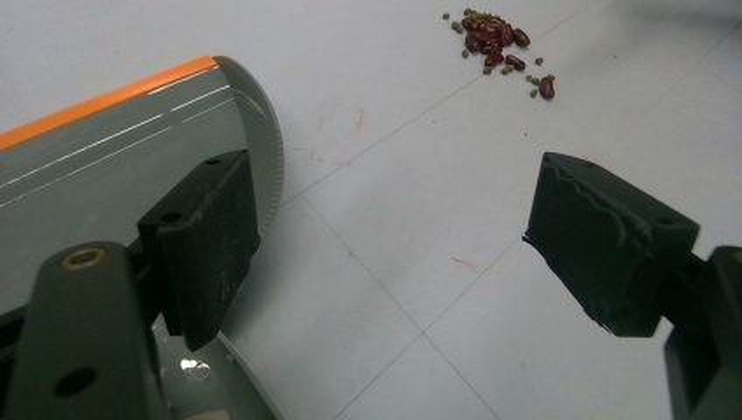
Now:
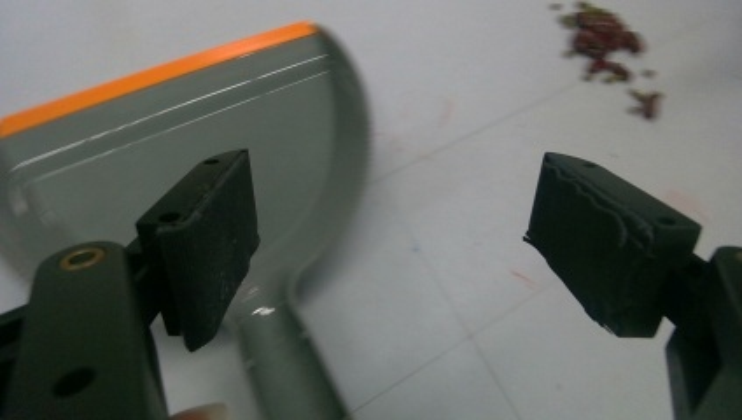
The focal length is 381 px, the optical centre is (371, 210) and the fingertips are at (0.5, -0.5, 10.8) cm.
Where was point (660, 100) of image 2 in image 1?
[553, 82]
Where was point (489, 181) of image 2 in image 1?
[413, 176]
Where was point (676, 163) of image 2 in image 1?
[580, 133]
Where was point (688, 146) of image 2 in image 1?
[587, 117]
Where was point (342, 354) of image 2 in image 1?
[286, 379]
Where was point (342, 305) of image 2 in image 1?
[280, 326]
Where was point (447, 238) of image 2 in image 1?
[381, 238]
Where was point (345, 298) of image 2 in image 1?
[283, 318]
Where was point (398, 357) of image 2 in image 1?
[350, 371]
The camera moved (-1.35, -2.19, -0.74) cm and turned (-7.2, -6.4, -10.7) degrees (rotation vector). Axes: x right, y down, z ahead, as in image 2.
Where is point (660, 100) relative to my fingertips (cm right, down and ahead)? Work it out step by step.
Match in image 1: (553, 82)
Lens distortion: small
With the camera's turn undone = (553, 82) rotated by (7.2, 6.4, 10.7) degrees = (647, 61)
Disparity in y = 61 - 100 = -39 px
Pixels from centre = 61 - 210 = -149 px
Depth = (focal length * move down - pixels from centre * move ahead) / disparity = (381 * (-2.19) - (-149) * (-0.74)) / (-39) = (-834.39 - 110.26) / (-39) = -944.65 / (-39) = 24.2 cm
Right of the camera ~ 18.6 cm
Down from the camera ~ -7.1 cm
From the fingertips = (right, down, depth) - fingertips = (18.6, -7.1, 24.2) - (0.5, -0.5, 10.8) = (18.1, -6.6, 13.4) cm
Between the fingers? no
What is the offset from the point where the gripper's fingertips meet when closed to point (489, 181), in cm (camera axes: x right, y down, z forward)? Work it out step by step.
Match in image 1: (413, 176)
Lens distortion: small
With the camera's turn undone = (413, 176) rotated by (7.2, 6.4, 10.7) degrees = (468, 139)
Disparity in y = 139 - 181 = -42 px
Pixels from centre = 139 - 210 = -71 px
Depth = (focal length * move down - pixels from centre * move ahead) / disparity = (381 * (-2.19) - (-71) * (-0.74)) / (-42) = (-834.39 - 52.54) / (-42) = -886.93 / (-42) = 21.1 cm
Right of the camera = (x - centre x) * depth / focal length = (489 - 371) * 21.1 / 381 = 6.5 cm
Down from the camera = (y - centre y) * depth / focal length = (181 - 210) * 21.1 / 381 = -1.6 cm
From the fingertips = (right, down, depth) - fingertips = (6.5, -1.6, 21.1) - (0.5, -0.5, 10.8) = (6.0, -1.1, 10.3) cm
Between the fingers? no
